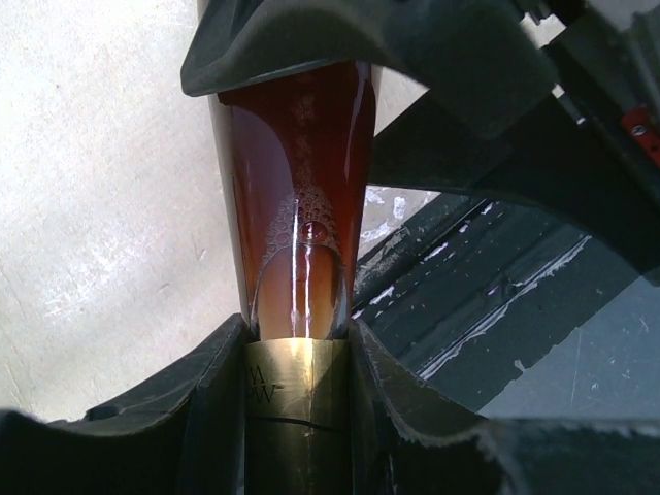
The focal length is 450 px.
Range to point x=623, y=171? 0.120 m
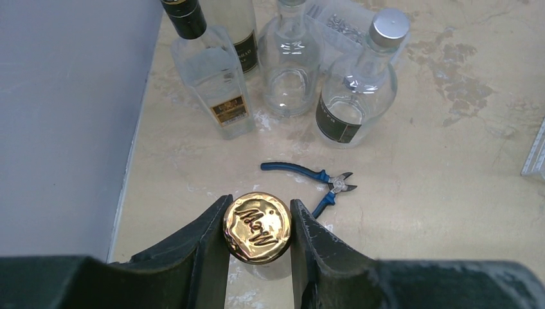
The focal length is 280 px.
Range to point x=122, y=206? 0.459 m
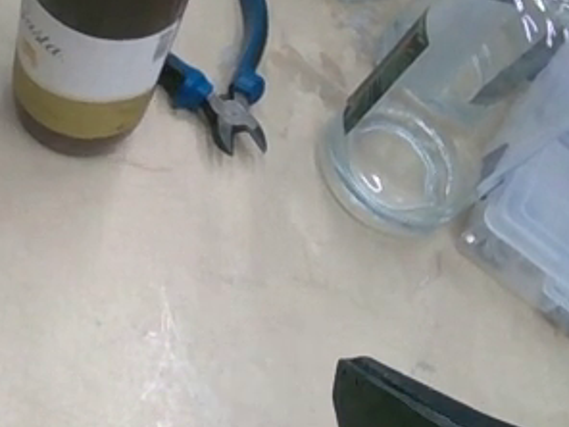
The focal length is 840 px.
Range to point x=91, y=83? 0.376 m
